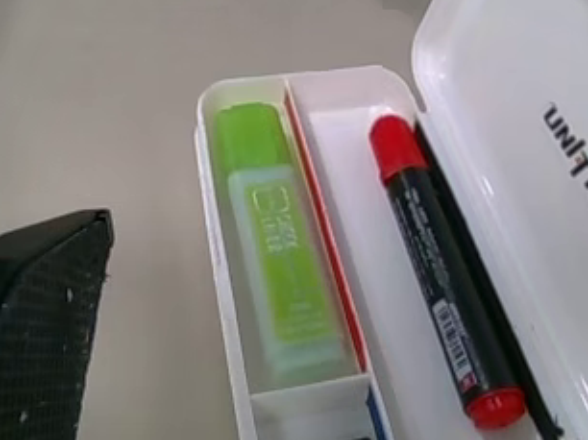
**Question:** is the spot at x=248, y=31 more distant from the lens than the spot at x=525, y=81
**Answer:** Yes.

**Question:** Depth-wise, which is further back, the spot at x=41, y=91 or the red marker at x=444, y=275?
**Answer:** I'd go with the spot at x=41, y=91.

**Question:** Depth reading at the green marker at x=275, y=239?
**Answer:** 247mm or so.

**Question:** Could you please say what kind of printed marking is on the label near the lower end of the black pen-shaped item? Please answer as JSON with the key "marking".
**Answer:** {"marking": "barcode"}

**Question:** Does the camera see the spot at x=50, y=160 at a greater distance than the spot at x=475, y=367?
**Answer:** Yes.

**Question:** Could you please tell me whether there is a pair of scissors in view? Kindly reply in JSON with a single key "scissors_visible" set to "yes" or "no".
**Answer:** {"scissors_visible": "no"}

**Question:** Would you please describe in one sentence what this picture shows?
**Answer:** An open white case on a plain greyish surface holds a green highlighter-like item and a black marker with red ends, with part of a dark object at the left edge.

